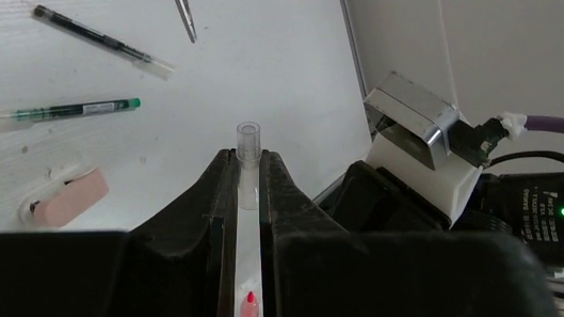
[INFO] the pink eraser at (58, 210) z-depth (centimeters): 30.6
[INFO] the pink eraser at (58, 210) length estimate (centimeters): 5.8
[INFO] estimated width of the pink eraser at (58, 210) (centimeters): 2.3
